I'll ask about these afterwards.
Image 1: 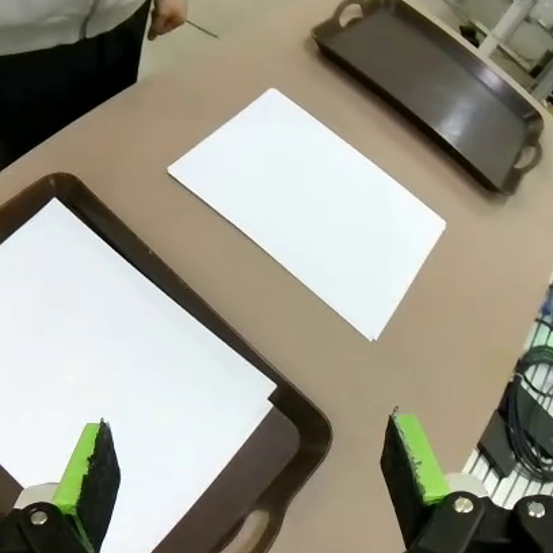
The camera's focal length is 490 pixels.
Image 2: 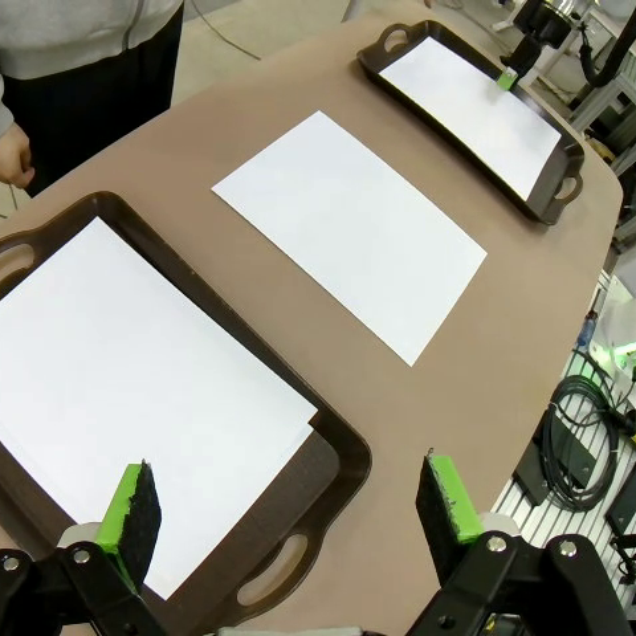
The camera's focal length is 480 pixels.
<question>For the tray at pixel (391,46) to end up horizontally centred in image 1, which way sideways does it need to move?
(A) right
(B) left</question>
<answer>B</answer>
